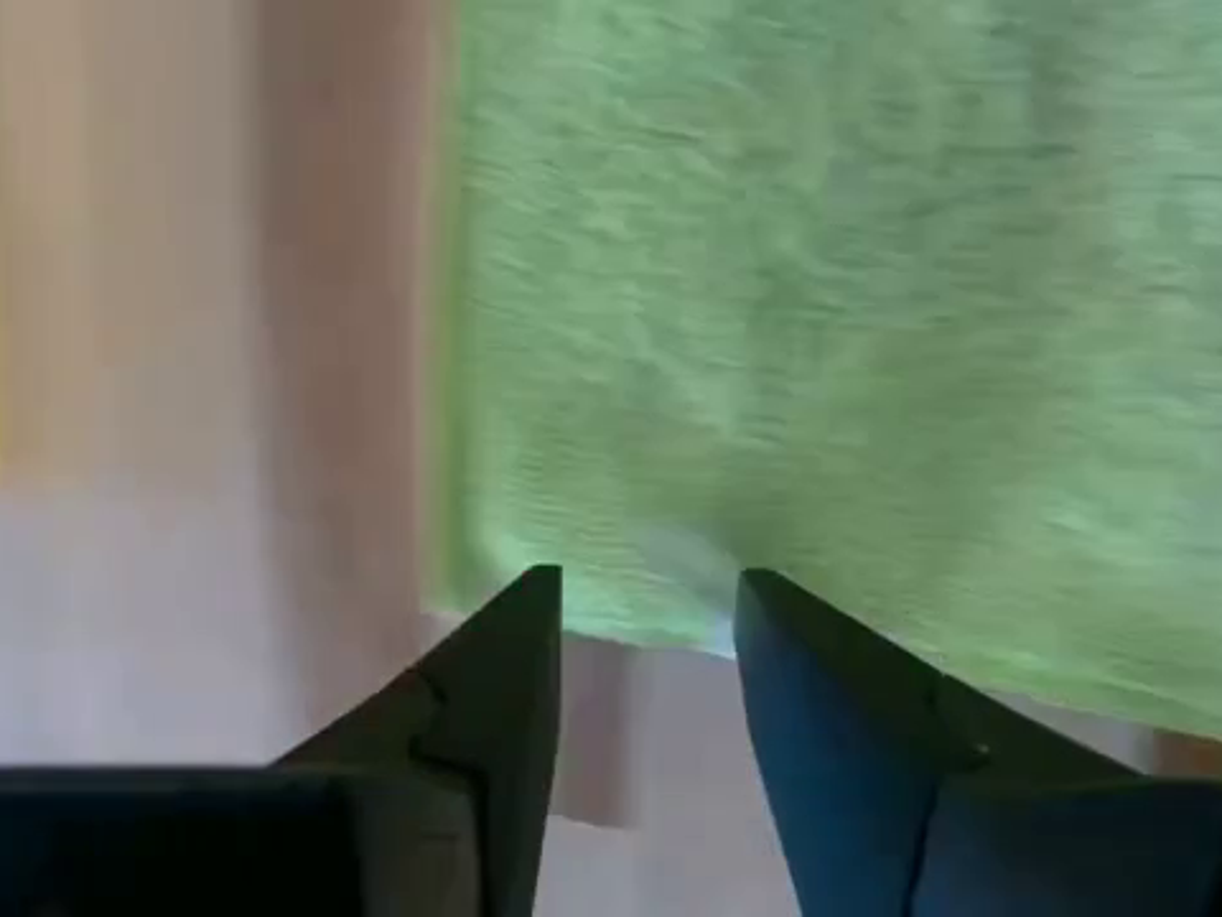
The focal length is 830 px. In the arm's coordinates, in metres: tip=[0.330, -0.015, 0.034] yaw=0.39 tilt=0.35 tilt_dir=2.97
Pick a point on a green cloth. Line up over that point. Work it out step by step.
Green cloth: pixel (925, 268)
Going straight down, the gripper lands at: (710, 543)
Offset right in the picture ≈ 0.032 m
Offset up in the picture ≈ 0.045 m
Picture right, in the arm's axes = (cos(yaw), sin(yaw)) = (cos(0.39), sin(0.39)) = (0.925, 0.380)
Picture up, in the arm's axes = (-sin(yaw), cos(yaw)) = (-0.380, 0.925)
Move = offset right × picture right + offset up × picture up = 0.032 × (0.925, 0.380) + 0.045 × (-0.380, 0.925) = (0.013, 0.054) m
Goal = tip + move = (0.330, -0.015) + (0.013, 0.054) = (0.343, 0.039) m
Length of the move = √(0.013² + 0.054²) = 0.056 m
Already lined up (within 0.02 m)? 0.056 ≥ 0.02, so no
